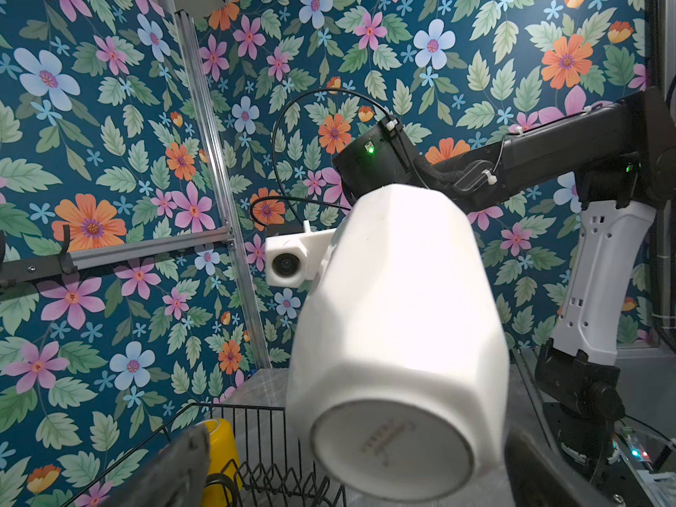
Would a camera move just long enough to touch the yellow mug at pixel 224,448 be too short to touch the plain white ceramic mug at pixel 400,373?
no

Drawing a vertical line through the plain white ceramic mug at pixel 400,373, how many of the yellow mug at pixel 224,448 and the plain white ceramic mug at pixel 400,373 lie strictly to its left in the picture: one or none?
one

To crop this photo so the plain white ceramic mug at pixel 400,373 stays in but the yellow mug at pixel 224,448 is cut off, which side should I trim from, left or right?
left

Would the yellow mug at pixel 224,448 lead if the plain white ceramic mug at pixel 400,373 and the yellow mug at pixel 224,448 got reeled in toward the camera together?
no

